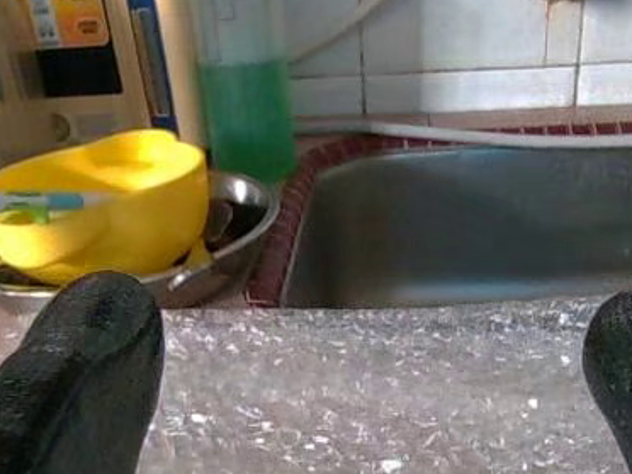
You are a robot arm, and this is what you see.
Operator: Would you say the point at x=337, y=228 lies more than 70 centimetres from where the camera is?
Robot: no
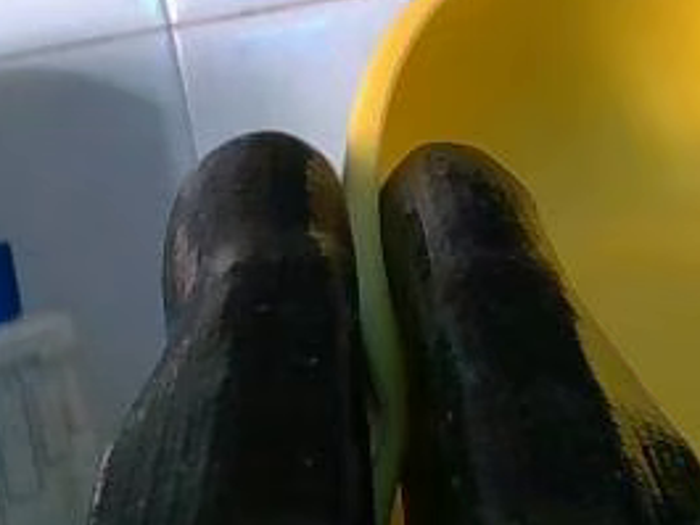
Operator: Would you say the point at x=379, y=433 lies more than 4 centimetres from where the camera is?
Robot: yes
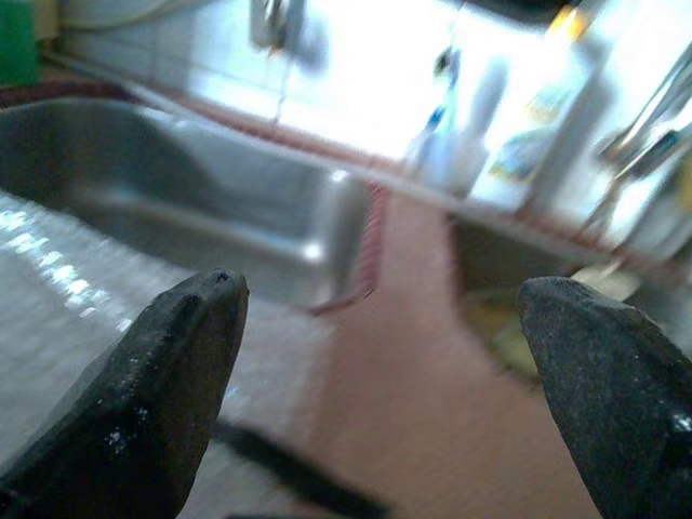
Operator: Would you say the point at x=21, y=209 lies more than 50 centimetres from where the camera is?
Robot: no
